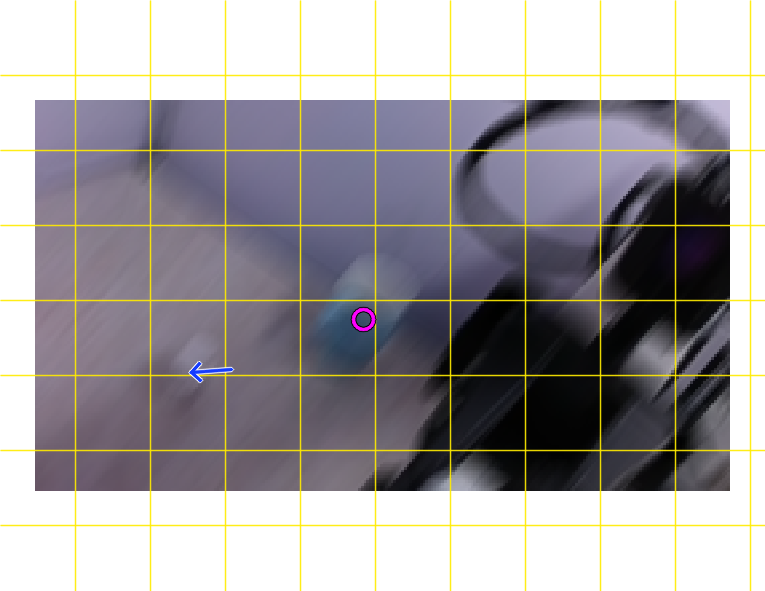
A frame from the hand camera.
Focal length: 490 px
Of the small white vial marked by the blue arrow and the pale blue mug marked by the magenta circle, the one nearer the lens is the small white vial.
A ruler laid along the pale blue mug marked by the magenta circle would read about thirteen centimetres.
